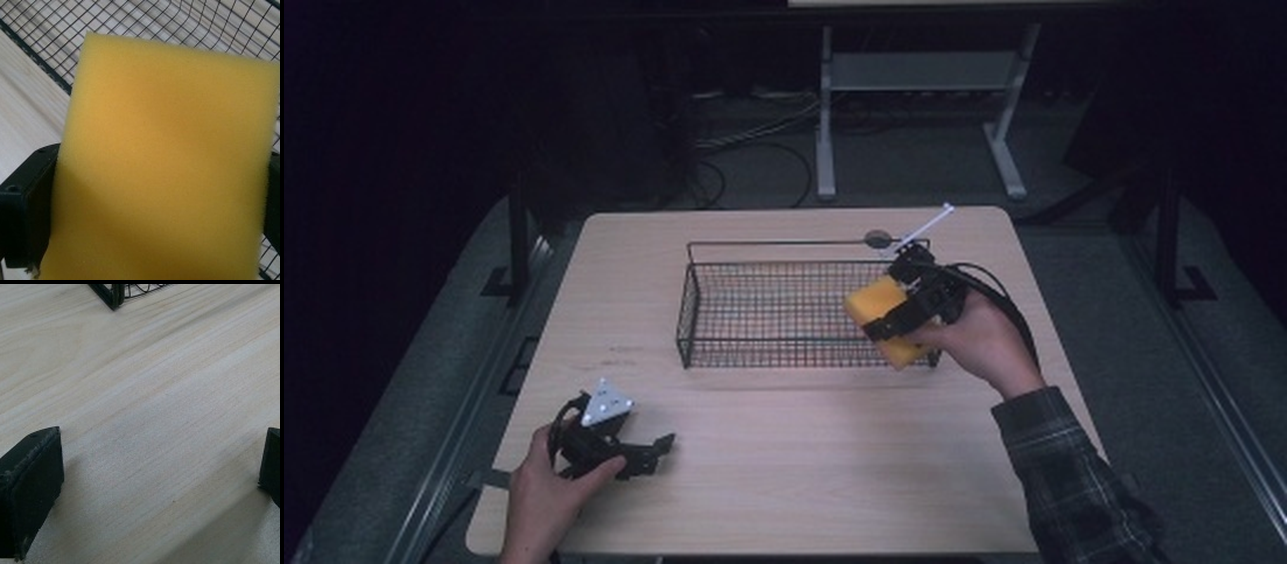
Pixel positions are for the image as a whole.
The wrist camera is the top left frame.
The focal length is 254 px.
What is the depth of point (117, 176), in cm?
8.0
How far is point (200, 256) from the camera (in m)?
0.077
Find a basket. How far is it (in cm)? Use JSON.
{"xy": [56, 35], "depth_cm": 26.9}
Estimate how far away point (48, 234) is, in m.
0.080
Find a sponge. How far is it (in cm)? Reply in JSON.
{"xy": [167, 152], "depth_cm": 7.9}
